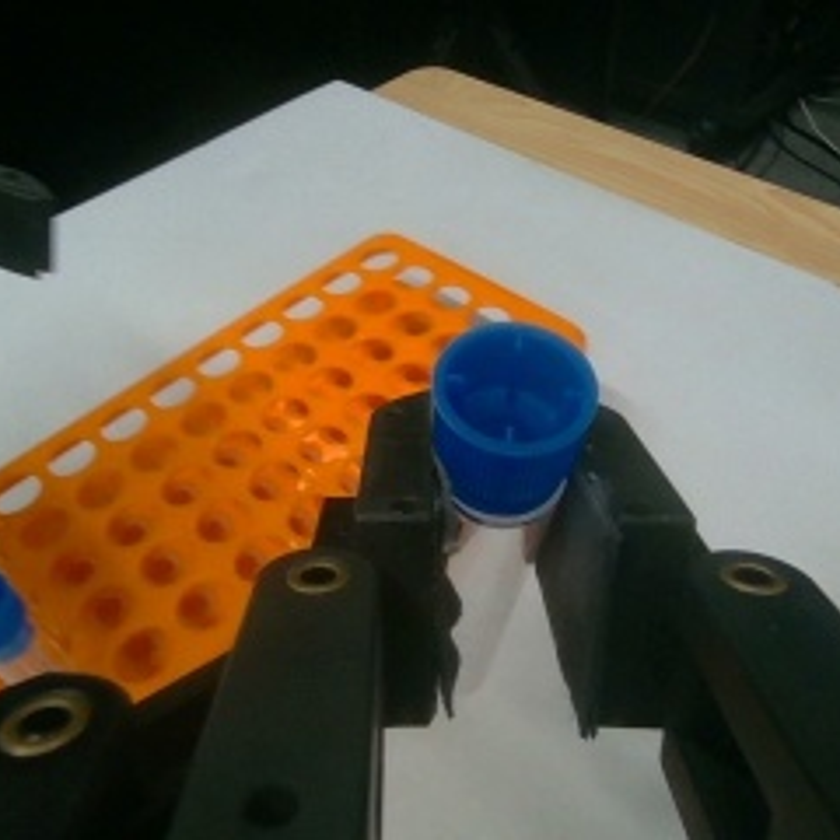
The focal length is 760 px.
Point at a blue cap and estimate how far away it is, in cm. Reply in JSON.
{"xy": [516, 411], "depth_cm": 7.2}
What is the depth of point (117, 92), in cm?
95.8
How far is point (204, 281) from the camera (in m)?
0.43
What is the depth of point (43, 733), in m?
0.06
